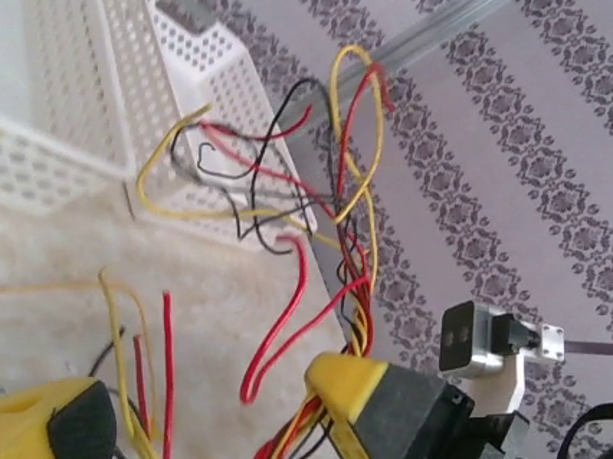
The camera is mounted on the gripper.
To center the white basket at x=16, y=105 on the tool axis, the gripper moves 27 cm left and 5 cm down.
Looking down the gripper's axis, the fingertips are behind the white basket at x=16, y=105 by 35 cm.
